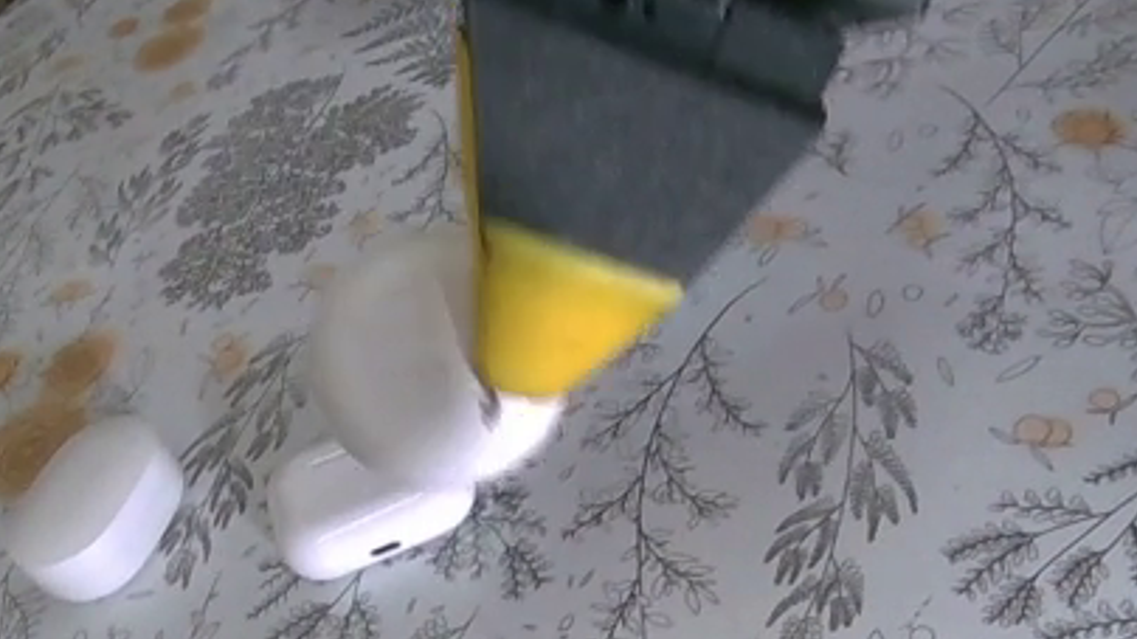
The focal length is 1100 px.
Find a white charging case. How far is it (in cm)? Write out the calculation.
Pixel: (85, 527)
Edges: (31, 577), (163, 446)
Size in pixels = √((163 - 31)² + (577 - 446)²) = 186 px
Physical size ≈ 5.4 cm
Depth = focal length × physical size / size in pixels = 1100 × 5.4 / 186 = 31.9 cm
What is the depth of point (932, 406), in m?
0.30
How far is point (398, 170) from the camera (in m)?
0.44
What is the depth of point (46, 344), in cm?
43.2
